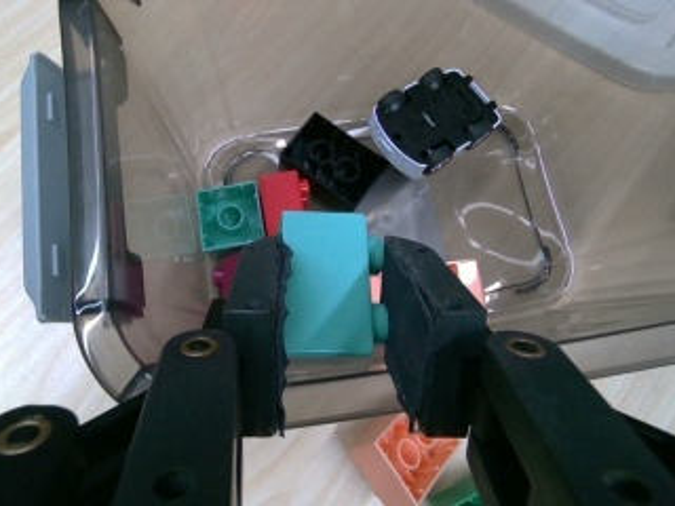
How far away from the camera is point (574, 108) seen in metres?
0.293

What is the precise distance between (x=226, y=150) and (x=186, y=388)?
0.213m

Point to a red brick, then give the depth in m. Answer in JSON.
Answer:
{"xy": [283, 197], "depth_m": 0.219}

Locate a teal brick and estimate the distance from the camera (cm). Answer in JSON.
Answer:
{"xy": [328, 283], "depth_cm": 10.8}

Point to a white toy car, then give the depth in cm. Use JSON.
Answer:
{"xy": [433, 119], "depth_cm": 22.7}

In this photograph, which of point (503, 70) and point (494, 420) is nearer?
point (494, 420)

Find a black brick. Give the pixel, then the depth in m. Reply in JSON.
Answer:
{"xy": [334, 163], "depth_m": 0.241}

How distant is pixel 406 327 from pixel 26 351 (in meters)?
0.221

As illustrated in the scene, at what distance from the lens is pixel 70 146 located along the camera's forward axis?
12.2cm

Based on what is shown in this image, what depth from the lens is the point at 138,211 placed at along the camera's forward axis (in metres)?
0.143

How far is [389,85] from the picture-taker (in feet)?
0.922

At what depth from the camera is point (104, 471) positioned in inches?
2.38

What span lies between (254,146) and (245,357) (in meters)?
0.200

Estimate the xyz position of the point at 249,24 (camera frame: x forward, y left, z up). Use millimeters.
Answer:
(280, 55, 143)

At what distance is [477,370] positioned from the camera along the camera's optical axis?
78 mm

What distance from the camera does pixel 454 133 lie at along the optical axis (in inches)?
8.91

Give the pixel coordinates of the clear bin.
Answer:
(85, 159)

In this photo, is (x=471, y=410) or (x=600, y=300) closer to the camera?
(x=471, y=410)

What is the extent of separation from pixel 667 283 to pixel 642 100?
0.115 meters

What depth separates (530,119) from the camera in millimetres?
287

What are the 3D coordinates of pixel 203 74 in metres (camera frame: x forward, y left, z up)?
(0.268, 0.081, 0.107)

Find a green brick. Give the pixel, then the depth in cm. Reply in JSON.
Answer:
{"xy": [228, 216], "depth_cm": 22.9}

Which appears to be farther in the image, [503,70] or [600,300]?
[503,70]
